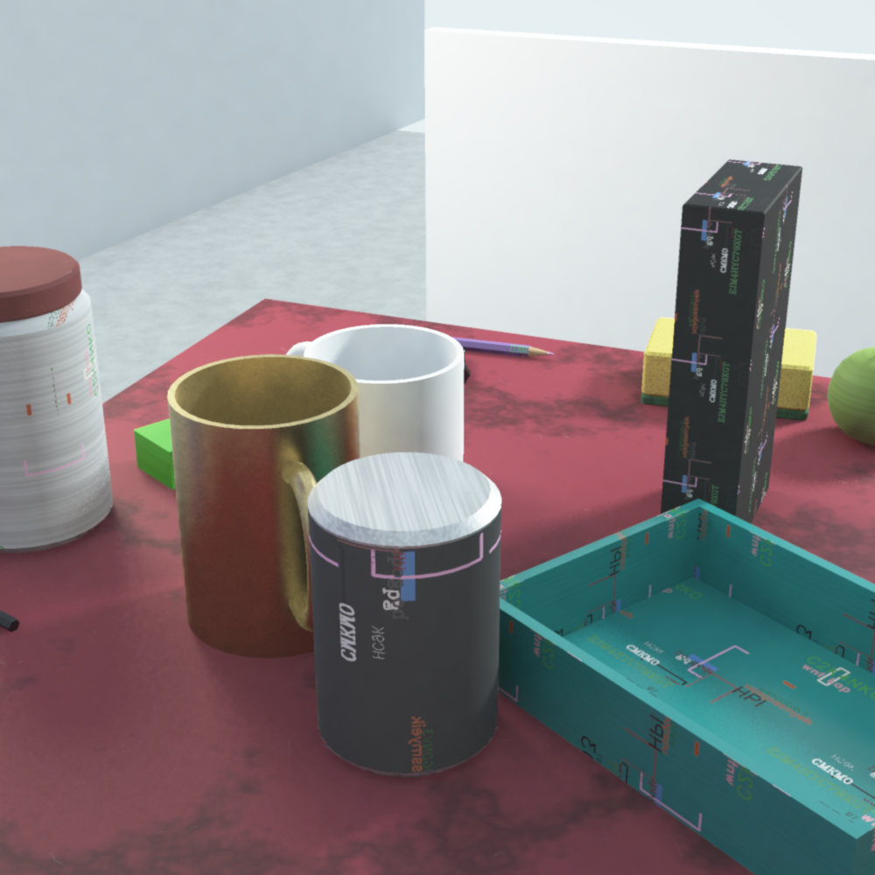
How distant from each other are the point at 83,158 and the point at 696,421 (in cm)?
373.0

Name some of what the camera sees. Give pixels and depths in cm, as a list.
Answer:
- can (406, 611): 52.4 cm
- box (730, 336): 66.4 cm

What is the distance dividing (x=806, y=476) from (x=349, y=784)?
0.360 metres

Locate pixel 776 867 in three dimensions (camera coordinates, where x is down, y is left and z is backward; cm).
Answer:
(15.1, -11.9, -50.1)

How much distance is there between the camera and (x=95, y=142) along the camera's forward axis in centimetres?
417.6

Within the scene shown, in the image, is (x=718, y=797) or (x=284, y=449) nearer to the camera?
(x=718, y=797)

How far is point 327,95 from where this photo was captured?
5225 mm

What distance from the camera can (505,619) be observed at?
594 millimetres

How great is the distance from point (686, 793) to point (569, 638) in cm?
12.7

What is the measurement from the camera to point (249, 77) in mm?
4781

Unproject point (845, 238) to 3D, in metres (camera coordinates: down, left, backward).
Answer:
(-0.172, -0.352, -1.232)

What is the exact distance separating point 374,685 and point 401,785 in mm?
46

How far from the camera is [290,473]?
59.0 cm

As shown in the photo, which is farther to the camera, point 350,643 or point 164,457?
point 164,457

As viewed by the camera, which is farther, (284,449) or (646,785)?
(284,449)

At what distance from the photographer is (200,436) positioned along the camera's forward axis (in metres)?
0.598

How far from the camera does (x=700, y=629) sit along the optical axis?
65.2cm

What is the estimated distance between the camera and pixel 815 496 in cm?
77.7
